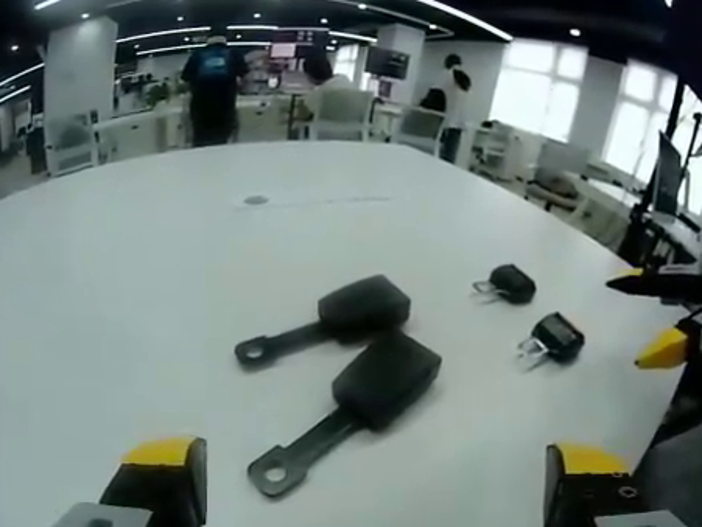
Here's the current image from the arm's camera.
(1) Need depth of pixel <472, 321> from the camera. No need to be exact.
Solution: around 0.3 m
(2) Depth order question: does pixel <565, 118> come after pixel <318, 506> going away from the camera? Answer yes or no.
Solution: yes
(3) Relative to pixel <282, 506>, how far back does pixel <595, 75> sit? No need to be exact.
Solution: around 3.0 m
